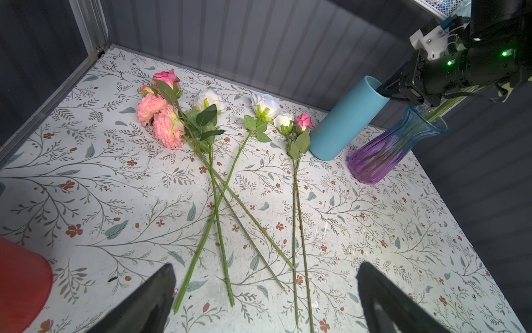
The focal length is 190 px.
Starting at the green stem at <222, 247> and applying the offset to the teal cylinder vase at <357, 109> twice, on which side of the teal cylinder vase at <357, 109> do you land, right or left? Right.
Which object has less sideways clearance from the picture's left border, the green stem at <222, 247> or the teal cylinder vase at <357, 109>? The green stem.
